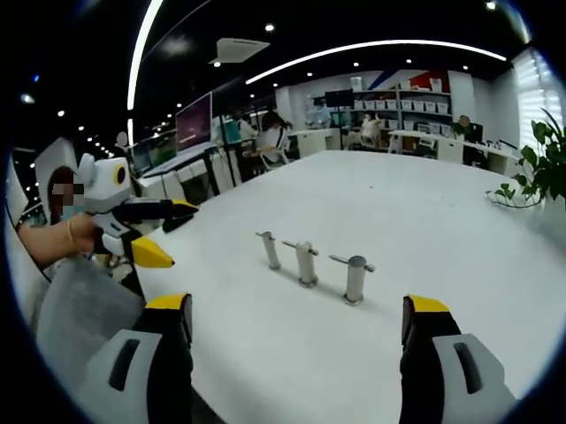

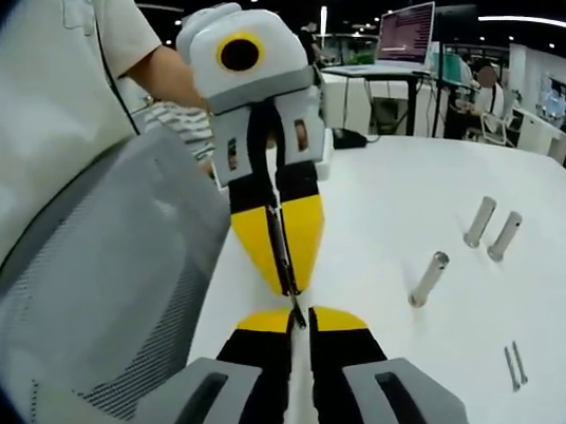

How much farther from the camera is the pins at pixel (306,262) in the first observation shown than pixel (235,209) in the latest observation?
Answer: 0.10 meters
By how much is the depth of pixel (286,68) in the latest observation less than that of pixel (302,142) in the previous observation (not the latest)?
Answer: 3.50 meters
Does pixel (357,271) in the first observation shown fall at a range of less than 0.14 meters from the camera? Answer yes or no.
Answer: no
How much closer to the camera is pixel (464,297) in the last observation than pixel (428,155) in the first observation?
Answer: 3.29 meters
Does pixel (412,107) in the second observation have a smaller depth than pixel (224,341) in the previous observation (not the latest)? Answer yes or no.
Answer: no
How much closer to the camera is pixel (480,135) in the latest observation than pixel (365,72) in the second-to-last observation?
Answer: 2.68 meters
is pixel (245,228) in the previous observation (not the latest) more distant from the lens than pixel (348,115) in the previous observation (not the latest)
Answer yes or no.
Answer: no
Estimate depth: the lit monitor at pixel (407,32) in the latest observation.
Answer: 0.46 meters
